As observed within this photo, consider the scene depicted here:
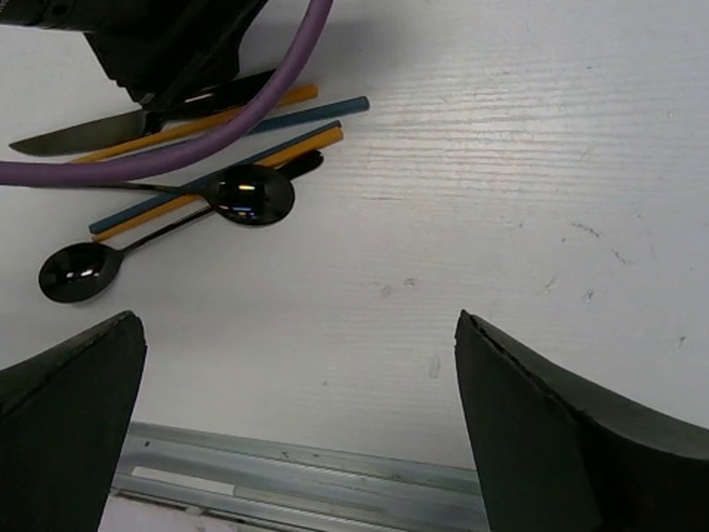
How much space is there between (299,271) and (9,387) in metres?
0.272

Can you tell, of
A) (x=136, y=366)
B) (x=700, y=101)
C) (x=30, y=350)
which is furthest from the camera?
(x=30, y=350)

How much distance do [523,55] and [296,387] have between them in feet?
0.782

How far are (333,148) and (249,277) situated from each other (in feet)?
0.319

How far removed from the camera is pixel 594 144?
1.071 ft

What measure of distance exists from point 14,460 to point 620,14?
353 millimetres

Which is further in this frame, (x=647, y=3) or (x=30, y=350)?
(x=30, y=350)

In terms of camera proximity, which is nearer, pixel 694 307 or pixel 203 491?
pixel 694 307

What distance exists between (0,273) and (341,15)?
0.303 metres

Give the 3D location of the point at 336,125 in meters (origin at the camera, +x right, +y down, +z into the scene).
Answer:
(-0.011, -0.086, 0.353)

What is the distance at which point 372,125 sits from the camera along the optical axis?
35.2 centimetres

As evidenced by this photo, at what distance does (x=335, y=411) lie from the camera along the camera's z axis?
14.06 inches

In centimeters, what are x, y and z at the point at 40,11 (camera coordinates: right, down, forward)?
(-11.7, -9.5, 20.7)

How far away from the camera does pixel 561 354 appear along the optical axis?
0.330 meters

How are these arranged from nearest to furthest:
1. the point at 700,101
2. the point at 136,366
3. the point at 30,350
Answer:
the point at 136,366, the point at 700,101, the point at 30,350

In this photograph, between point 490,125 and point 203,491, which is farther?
point 203,491

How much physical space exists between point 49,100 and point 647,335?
41.6 cm

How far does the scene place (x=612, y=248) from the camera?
1.064ft

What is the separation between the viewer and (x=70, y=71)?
398 mm

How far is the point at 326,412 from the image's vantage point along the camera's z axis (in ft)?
1.176

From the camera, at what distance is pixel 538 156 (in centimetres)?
33.3

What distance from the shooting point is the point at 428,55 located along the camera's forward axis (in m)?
0.346

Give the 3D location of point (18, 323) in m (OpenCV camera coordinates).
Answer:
(-0.244, 0.042, 0.406)
